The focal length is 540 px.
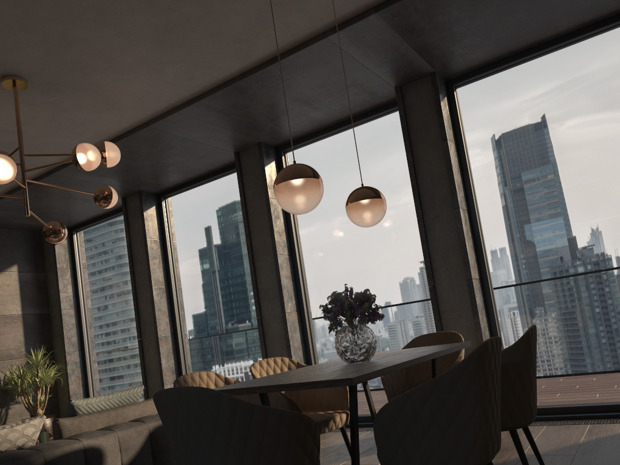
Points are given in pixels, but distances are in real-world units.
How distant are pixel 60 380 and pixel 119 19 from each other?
18.8 feet

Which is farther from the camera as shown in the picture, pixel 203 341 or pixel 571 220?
pixel 203 341

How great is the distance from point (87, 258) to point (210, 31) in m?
4.98

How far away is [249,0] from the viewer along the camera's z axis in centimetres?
349

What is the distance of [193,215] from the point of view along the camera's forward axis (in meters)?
6.59

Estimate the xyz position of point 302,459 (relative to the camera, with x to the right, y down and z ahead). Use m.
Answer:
(-0.03, 0.80, 1.82)

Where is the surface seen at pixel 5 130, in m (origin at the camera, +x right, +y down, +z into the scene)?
(-2.61, -0.87, 4.70)

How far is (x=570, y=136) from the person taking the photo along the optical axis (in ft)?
14.3

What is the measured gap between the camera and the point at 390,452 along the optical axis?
1.93 m

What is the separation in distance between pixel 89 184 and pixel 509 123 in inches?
177

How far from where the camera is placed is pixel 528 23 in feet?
13.8

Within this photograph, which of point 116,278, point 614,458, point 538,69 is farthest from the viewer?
point 116,278

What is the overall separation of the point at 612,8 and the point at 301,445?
4.05 meters

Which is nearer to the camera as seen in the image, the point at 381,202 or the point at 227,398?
the point at 227,398

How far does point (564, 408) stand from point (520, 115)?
242 cm

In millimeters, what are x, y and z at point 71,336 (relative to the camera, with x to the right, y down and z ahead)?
(-3371, 1473, 7489)

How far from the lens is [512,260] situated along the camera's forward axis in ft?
14.8

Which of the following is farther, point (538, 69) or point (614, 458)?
point (538, 69)

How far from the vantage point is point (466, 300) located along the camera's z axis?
442 centimetres

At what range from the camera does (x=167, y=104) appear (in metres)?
4.68

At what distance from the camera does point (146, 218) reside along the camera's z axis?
666 centimetres

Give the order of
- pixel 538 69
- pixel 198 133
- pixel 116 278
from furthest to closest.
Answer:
pixel 116 278 → pixel 198 133 → pixel 538 69

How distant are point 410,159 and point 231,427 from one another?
3.52m
